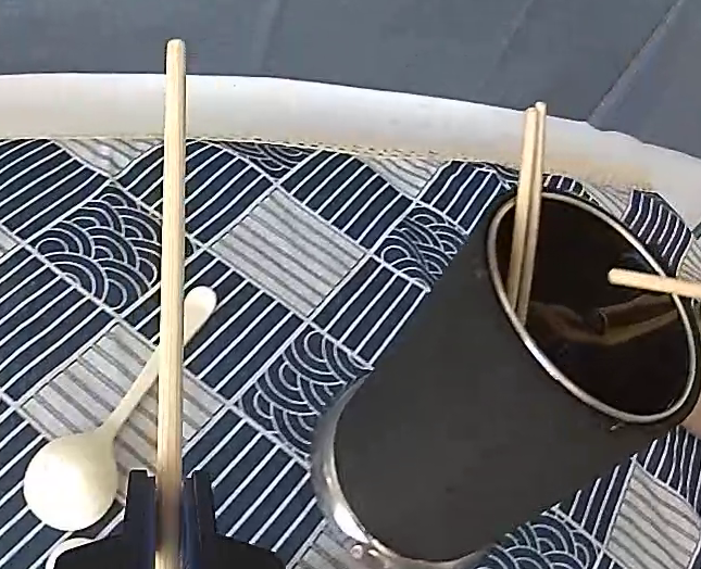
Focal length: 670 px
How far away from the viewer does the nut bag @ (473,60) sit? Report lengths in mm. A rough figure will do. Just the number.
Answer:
Nut bag not visible
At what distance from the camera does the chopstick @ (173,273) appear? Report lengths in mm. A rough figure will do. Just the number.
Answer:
139
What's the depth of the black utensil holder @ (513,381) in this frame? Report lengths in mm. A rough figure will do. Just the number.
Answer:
211
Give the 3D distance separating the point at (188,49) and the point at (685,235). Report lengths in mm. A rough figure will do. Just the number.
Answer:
476
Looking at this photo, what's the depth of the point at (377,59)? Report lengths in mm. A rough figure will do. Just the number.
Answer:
511
